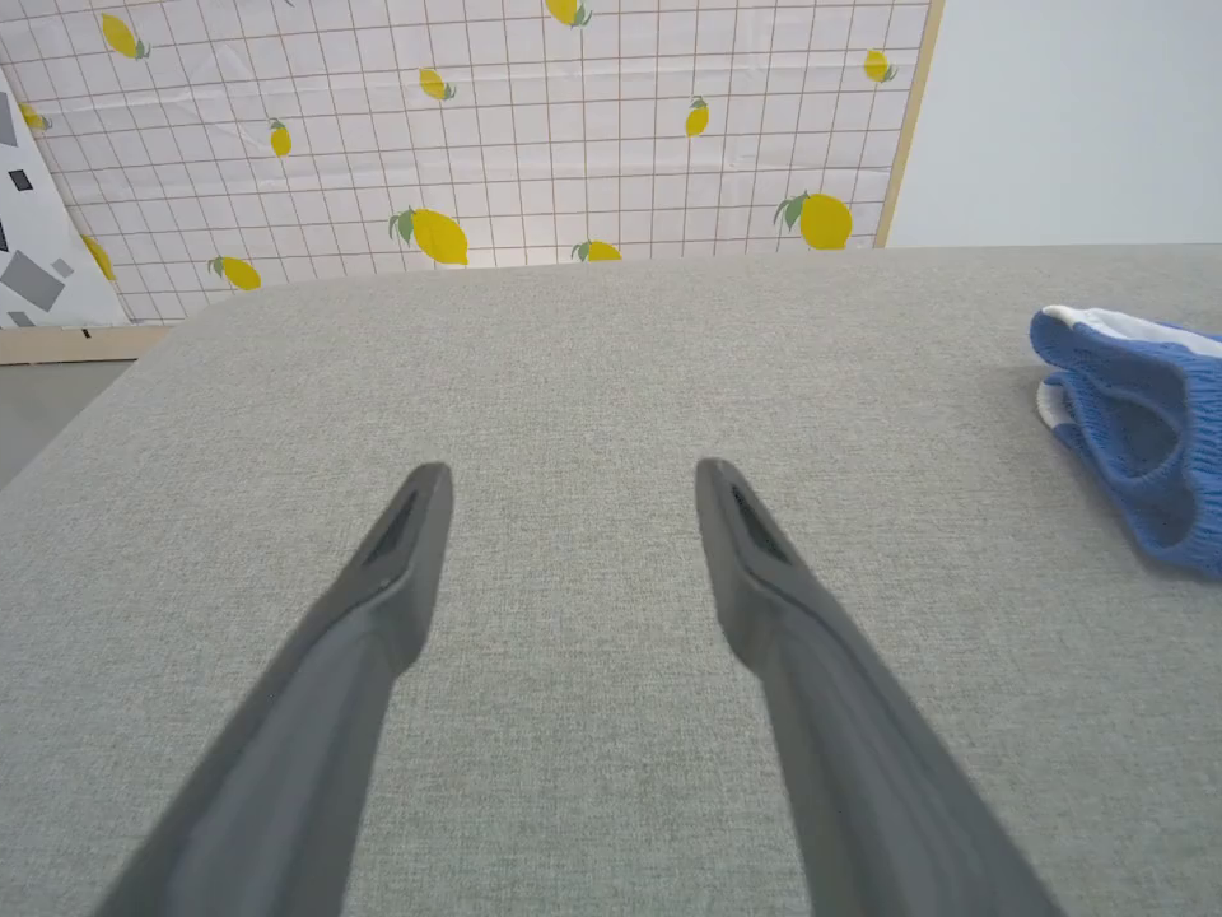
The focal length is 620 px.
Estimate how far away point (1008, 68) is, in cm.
94.5
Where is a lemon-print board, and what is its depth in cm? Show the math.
Location: (339, 138)
Endpoints: (47, 161), (895, 161)
Size in pixels = 895 − 47 = 848 px
Physical size ≈ 122.7 cm
Distance from the camera = focal length × physical size / size in pixels = 620 × 122.7 / 848 = 89.7 cm
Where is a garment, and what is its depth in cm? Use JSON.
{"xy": [1209, 422], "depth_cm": 19.7}
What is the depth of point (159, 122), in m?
0.851
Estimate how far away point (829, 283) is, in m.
0.403
